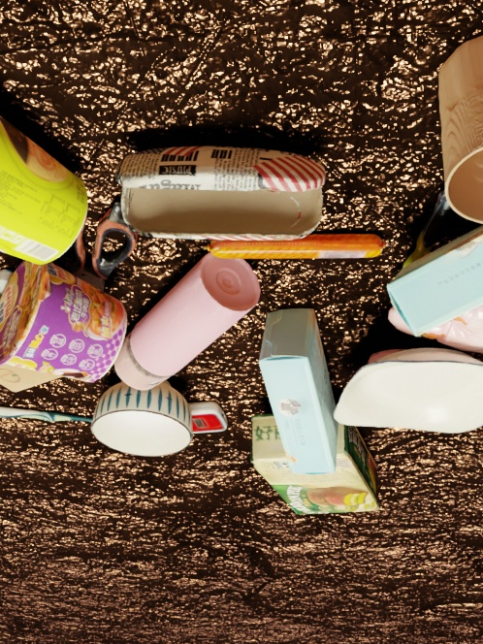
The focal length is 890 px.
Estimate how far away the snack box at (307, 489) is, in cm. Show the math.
Opposite edges: (253, 464), (375, 464)
Physical size across the view ≈ 15.1 cm
Apparent size = 375 - 253 = 122 px
Depth = focal length × physical size / apparent size = 890 × 15.1 / 122 = 110.2 cm
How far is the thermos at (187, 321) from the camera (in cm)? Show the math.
Opposite edges: (126, 384), (247, 262)
Physical size across the view ≈ 17.1 cm
Apparent size = √((247 - 126)² + (384 - 262)²) = 172 px
Depth = focal length × physical size / apparent size = 890 × 17.1 / 172 = 88.5 cm
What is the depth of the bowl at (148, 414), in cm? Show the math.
Opposite edges: (91, 421), (191, 421)
Physical size across the view ≈ 11.6 cm
Apparent size = 191 - 91 = 100 px
Depth = focal length × physical size / apparent size = 890 × 11.6 / 100 = 103.2 cm
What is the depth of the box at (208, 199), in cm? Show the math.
Opposite edges: (116, 179), (325, 179)
Physical size across the view ≈ 16.3 cm
Apparent size = 325 - 116 = 209 px
Depth = focal length × physical size / apparent size = 890 × 16.3 / 209 = 69.4 cm
